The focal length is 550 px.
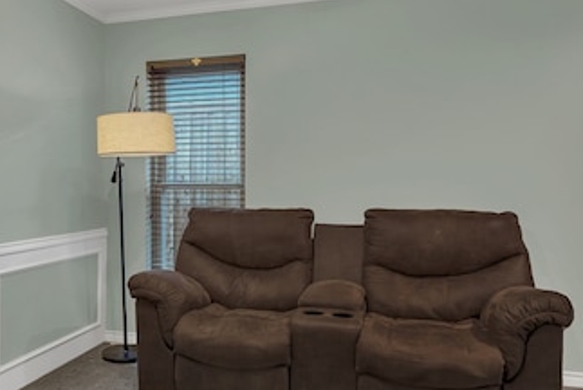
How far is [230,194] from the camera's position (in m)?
4.09

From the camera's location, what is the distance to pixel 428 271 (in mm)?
3332

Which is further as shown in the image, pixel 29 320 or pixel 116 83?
pixel 116 83

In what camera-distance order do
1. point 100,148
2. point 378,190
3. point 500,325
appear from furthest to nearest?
point 378,190, point 100,148, point 500,325

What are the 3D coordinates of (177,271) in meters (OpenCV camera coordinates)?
(-0.73, 0.48, 3.40)

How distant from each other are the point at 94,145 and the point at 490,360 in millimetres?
2946

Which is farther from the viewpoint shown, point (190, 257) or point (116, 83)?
point (116, 83)

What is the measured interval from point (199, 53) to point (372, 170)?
153 cm

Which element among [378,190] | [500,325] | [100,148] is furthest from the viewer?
[378,190]

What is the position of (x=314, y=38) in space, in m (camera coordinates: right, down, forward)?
(0.15, -1.10, 3.90)

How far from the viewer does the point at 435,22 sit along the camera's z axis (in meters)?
3.78

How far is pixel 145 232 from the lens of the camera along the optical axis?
4.13m

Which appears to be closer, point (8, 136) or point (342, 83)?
point (8, 136)

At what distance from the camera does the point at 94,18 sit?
4010 millimetres

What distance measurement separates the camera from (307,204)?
3.93m

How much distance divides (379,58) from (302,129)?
27.5 inches

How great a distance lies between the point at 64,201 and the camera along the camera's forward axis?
11.8 feet

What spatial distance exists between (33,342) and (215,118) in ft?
6.58

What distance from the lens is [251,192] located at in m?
3.99

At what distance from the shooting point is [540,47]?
3670 millimetres

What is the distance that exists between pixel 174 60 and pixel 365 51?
1.40 metres

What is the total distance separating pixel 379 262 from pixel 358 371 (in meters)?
0.77

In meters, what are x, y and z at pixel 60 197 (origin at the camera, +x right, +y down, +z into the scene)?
(-1.57, 0.02, 3.54)
